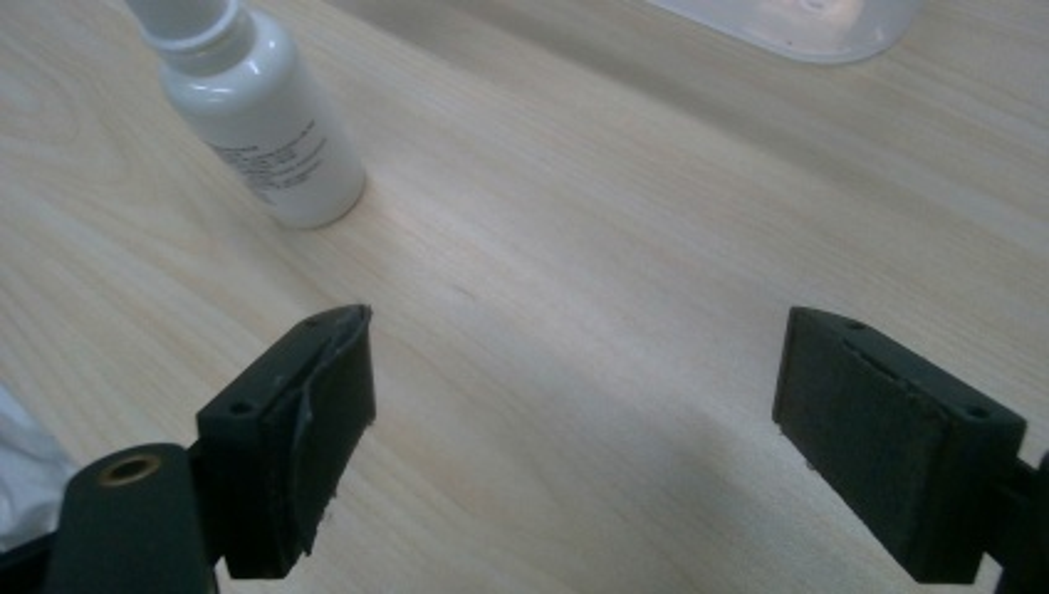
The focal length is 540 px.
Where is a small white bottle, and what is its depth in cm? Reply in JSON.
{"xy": [263, 122], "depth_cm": 12.1}
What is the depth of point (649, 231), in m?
0.149
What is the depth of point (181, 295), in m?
0.152
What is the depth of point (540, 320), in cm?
14.1
